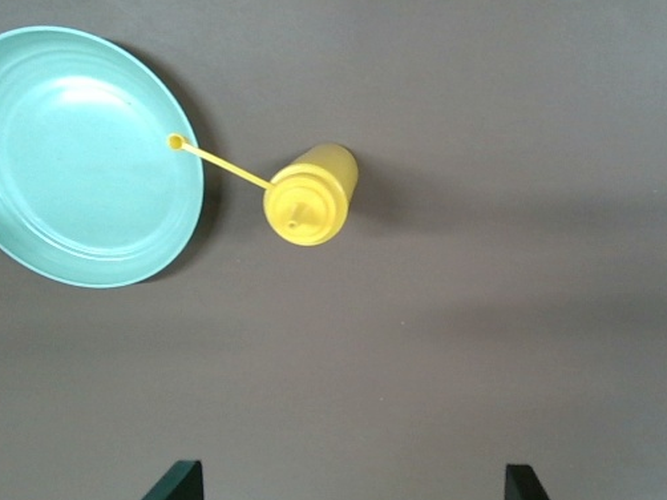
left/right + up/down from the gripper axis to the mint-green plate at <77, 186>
left 24.8 centimetres, up 11.3 centimetres
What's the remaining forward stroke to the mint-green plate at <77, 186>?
27.7 centimetres
